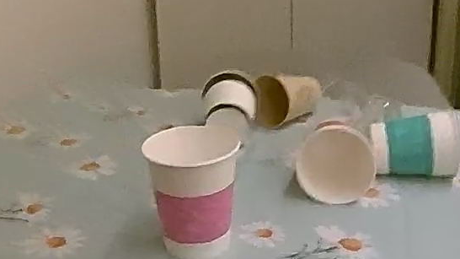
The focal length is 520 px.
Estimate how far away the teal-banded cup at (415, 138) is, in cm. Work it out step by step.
Physical size: about 6.1 cm
Endpoints: (414, 116), (417, 175)
Apparent size = sqrt((417 - 414)^2 + (175 - 116)^2) = 59 px
Depth = focal length * physical size / apparent size = 520 * 6.1 / 59 = 53.8 cm
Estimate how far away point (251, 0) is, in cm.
177.0
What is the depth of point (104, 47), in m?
1.593
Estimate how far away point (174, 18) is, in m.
1.870
